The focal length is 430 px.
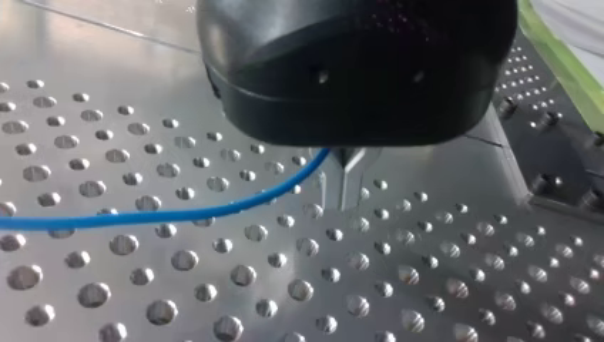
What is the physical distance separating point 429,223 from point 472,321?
47mm

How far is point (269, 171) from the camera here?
0.19 meters

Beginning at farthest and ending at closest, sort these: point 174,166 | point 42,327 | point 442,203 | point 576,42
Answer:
1. point 576,42
2. point 442,203
3. point 174,166
4. point 42,327

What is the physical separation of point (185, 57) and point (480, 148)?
17.5 centimetres

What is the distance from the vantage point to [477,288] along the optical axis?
0.559 ft

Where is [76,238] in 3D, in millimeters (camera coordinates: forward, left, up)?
(139, 74, -17)

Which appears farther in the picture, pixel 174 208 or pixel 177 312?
pixel 174 208

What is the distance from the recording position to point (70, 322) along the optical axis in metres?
0.12

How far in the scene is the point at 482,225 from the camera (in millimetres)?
200

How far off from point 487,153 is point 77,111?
0.21 meters

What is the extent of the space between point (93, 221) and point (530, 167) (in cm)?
21.9

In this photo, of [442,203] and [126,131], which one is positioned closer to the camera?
[126,131]

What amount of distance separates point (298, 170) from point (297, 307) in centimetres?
7.0

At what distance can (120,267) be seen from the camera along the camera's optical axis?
5.35 inches

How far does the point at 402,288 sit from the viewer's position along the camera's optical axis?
0.525 feet

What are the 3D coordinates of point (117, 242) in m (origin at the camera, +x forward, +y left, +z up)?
(0.143, 0.062, -0.019)

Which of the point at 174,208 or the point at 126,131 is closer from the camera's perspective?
the point at 174,208

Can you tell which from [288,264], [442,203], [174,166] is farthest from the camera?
[442,203]

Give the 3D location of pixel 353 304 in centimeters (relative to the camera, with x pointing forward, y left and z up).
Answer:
(14.9, -1.6, -4.1)

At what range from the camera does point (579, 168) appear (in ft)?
0.85

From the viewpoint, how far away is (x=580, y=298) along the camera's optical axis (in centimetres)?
18.1

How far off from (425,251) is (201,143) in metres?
0.11

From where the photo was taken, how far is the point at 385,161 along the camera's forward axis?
21.7 cm
